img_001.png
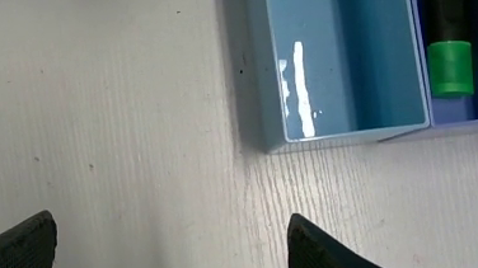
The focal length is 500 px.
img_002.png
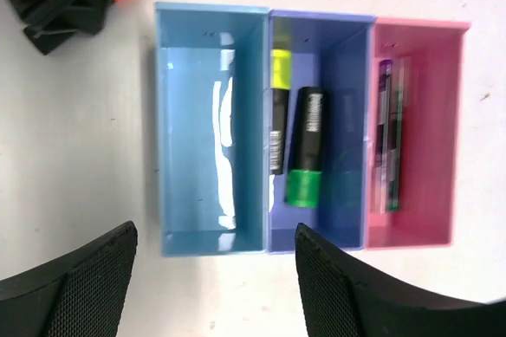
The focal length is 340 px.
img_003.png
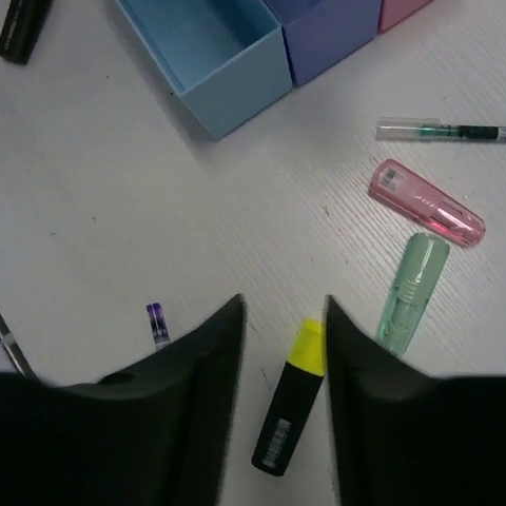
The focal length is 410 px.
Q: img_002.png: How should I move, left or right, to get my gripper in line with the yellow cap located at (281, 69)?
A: right
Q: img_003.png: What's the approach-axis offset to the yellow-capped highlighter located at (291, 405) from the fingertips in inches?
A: 0.6
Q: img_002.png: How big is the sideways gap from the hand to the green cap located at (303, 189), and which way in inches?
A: 2.8 right
